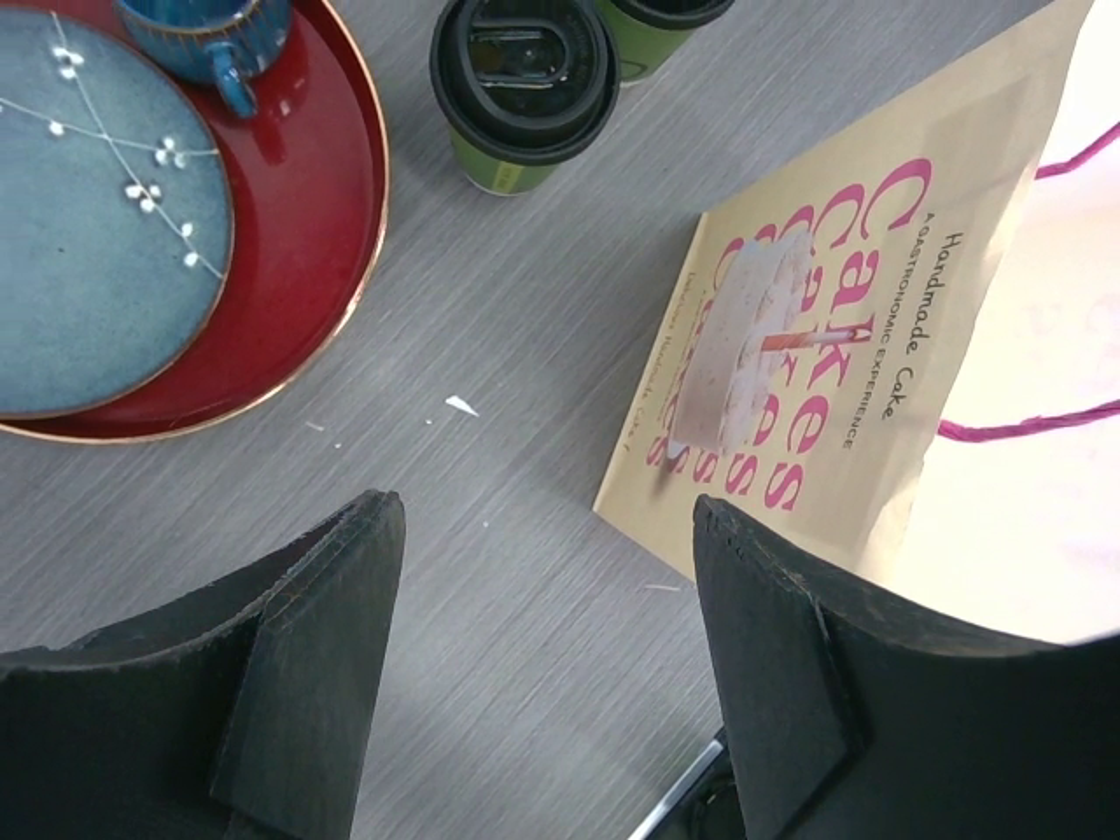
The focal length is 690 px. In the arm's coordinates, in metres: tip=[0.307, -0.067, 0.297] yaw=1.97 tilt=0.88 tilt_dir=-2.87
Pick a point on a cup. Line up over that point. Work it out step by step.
Cup: pixel (522, 69)
Going straight down, the gripper lands at: (480, 449)
Gap right in the picture: about 0.012 m
Gap up in the picture: about 0.176 m
Picture right, in the arm's axes = (cos(yaw), sin(yaw)) = (cos(1.97), sin(1.97)) = (-0.389, 0.921)
Picture up, in the arm's axes = (-sin(yaw), cos(yaw)) = (-0.921, -0.389)
Move = gap right * picture right + gap up * picture up = 0.012 * (-0.389, 0.921) + 0.176 * (-0.921, -0.389) = (-0.167, -0.057) m
Target = tip + move = (0.307, -0.067) + (-0.167, -0.057) = (0.140, -0.124) m
Length of the move = sqrt((-0.167)^2 + (-0.057)^2) = 0.176 m
Already lined up (within 0.02 m)? 0.176 >= 0.02, so no
